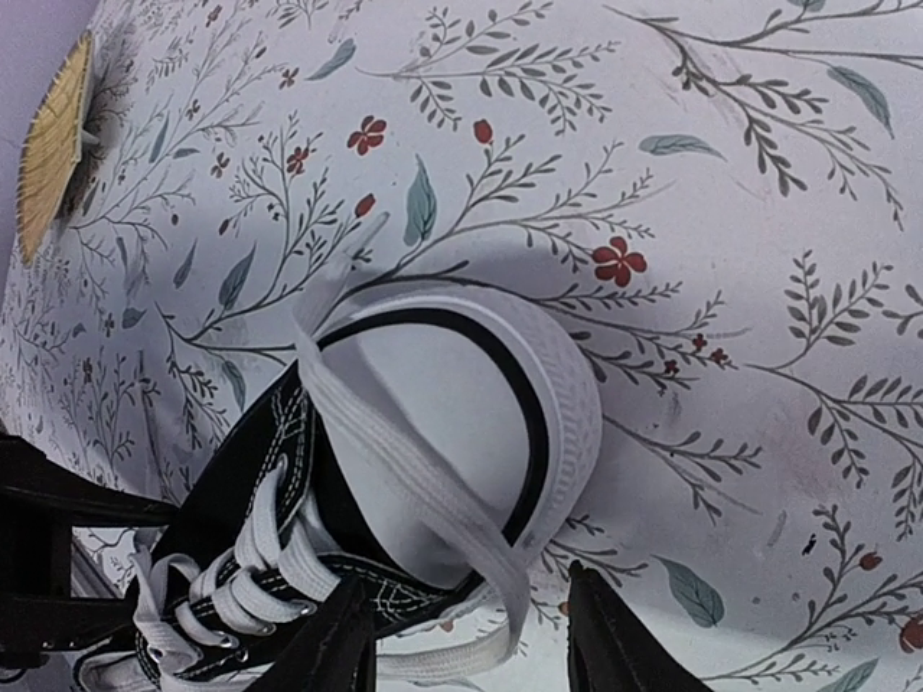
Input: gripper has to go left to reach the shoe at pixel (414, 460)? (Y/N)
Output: Y
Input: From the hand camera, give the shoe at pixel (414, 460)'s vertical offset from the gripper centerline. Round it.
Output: up 1 inch
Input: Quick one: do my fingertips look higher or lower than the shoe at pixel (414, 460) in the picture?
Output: lower
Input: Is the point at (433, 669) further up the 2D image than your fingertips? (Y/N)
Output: N
